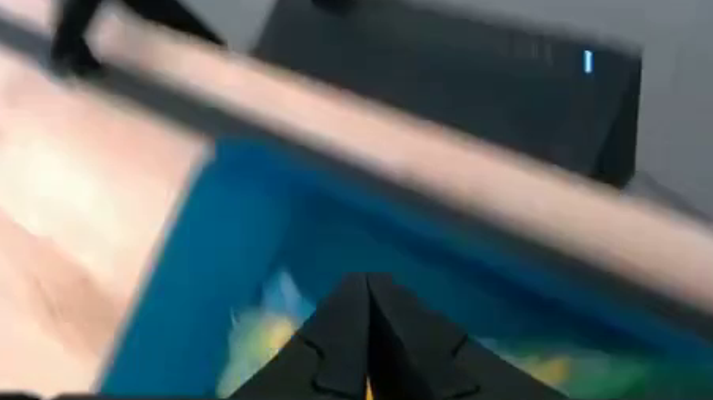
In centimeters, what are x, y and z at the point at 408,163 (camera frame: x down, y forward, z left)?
(-1.6, 22.8, -2.2)

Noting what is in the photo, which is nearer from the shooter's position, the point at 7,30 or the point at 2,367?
the point at 2,367

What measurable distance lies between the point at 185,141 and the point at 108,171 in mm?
55

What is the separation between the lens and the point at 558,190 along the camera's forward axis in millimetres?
210

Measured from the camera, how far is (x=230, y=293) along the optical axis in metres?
0.229

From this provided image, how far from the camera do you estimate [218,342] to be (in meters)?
0.235

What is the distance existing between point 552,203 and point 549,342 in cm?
5.4

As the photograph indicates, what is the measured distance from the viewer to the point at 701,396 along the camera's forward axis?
18.6cm

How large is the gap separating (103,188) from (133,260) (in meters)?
0.050

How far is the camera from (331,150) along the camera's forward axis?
239 mm

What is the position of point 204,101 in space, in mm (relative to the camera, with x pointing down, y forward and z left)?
(-52, 267, 80)

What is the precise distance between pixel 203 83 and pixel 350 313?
0.219 metres

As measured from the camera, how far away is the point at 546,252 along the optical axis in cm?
20.5

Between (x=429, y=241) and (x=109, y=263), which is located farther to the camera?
(x=109, y=263)

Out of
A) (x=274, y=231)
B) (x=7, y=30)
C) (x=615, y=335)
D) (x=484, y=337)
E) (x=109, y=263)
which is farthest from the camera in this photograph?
(x=7, y=30)

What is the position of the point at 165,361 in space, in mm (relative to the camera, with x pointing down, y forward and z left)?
(68, 210, 81)

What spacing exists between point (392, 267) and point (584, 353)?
80 mm

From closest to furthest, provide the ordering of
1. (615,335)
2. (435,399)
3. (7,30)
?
(435,399) < (615,335) < (7,30)

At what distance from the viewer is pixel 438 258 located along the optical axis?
215mm

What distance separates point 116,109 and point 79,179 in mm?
47

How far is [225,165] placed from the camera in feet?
0.637

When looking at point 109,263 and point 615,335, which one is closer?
point 615,335

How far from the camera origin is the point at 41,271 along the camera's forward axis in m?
0.293
